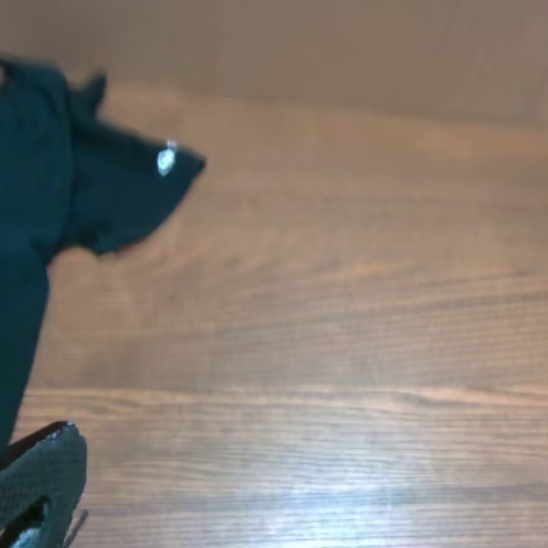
If a printed copy of the photo were rotated by 180 degrees once, where would the fabric @ <32, 181> be, right or left?

right

Should an alarm that triggers when the small white logo @ <166, 154> is right of the gripper in the camera view stay silent?

yes

